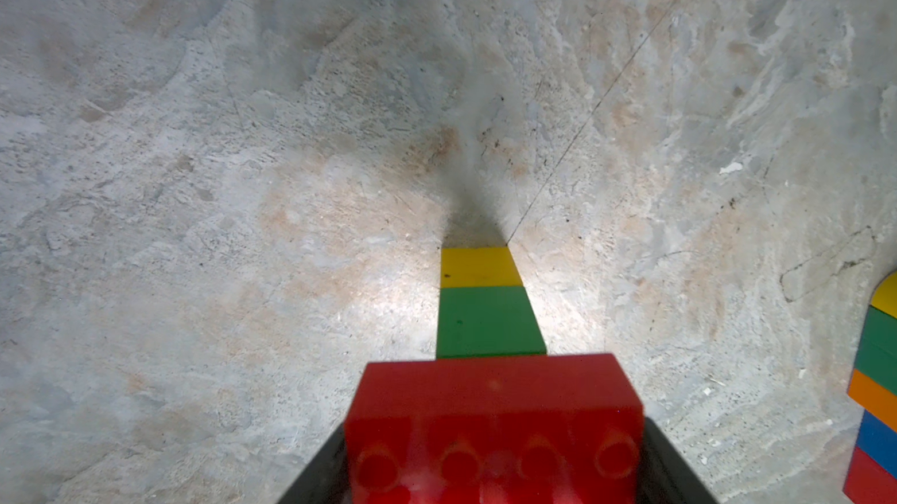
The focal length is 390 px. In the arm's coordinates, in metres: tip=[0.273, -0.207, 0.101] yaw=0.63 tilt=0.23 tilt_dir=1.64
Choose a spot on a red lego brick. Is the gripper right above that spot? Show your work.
Red lego brick: pixel (489, 445)
Going straight down, the gripper lands at: (496, 433)
Offset right in the image ~ -0.003 m
Offset up in the image ~ 0.008 m, after correcting for the viewing angle (in raw pixels, the point is below the landing spot)
Image right, in the arm's axes = (cos(yaw), sin(yaw)) = (cos(0.63), sin(0.63)) = (0.808, 0.589)
Image up, in the arm's axes = (-sin(yaw), cos(yaw)) = (-0.589, 0.808)
Move = offset right * image right + offset up * image up = -0.003 * (0.808, 0.589) + 0.008 * (-0.589, 0.808) = (-0.007, 0.005) m
New position = tip + move = (0.273, -0.207) + (-0.007, 0.005) = (0.266, -0.202) m
Distance to move = sqrt((-0.007)**2 + 0.005**2) = 0.009 m
Lined up (within 0.02 m)? 0.009 < 0.02, so yes
